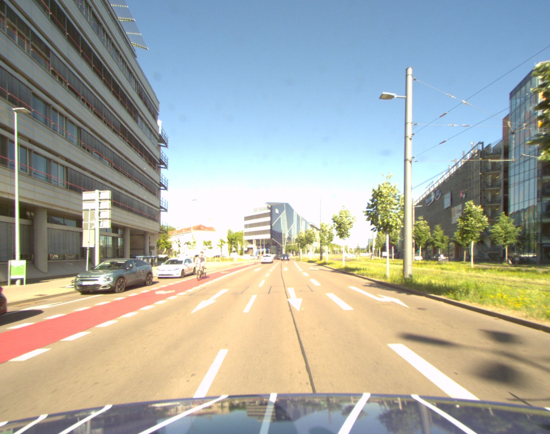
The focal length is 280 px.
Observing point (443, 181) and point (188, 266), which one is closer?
point (188, 266)

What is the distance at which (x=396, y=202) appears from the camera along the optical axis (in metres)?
16.0

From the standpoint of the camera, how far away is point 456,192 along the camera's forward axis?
6936cm

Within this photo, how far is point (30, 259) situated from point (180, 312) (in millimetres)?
14333

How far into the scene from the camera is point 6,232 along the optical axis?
48.2 ft

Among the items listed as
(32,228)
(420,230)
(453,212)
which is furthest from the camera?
(453,212)

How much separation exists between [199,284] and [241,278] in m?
4.01

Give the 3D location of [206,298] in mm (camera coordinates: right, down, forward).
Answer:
(-2693, 3239, 10462)

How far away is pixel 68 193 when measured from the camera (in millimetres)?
18318

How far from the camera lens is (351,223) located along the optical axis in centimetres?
2719

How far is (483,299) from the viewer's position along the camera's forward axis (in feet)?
26.5

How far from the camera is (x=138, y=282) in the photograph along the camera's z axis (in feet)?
43.6

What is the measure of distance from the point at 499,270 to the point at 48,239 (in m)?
33.3

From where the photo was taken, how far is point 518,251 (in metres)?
45.5

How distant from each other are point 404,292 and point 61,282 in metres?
18.3

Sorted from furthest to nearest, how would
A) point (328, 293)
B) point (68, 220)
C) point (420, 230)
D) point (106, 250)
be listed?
point (420, 230) > point (106, 250) > point (68, 220) > point (328, 293)

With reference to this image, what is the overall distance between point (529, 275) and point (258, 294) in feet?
60.2

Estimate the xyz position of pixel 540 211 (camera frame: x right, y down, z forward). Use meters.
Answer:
(41.20, -0.61, 43.28)

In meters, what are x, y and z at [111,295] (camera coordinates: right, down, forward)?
(-7.29, 3.52, 11.83)

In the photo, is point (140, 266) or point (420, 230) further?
point (420, 230)

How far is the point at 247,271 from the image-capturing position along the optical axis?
83.5ft

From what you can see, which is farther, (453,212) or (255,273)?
(453,212)

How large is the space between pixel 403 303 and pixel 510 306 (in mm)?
2661
